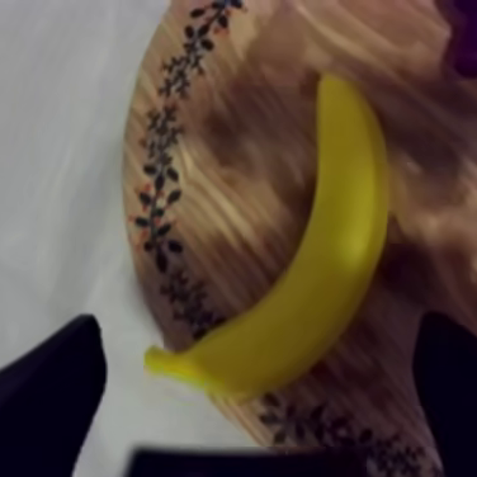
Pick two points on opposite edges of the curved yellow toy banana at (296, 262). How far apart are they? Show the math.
Real span ≈ 12.6 cm
Edge pixels: (213, 392), (380, 131)
Apparent span = √((380 - 213)² + (392 - 131)²) = 310 px
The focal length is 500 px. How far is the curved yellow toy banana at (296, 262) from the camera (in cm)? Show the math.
Depth = focal length × real span / apparent span = 500 × 12.6 / 310 = 20.3 cm
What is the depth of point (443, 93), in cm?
20.2
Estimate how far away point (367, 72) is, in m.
0.209
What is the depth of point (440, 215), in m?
0.204
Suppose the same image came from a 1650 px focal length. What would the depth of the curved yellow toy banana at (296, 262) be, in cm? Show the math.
Depth = focal length × real span / apparent span = 1650 × 12.6 / 310 = 67.1 cm
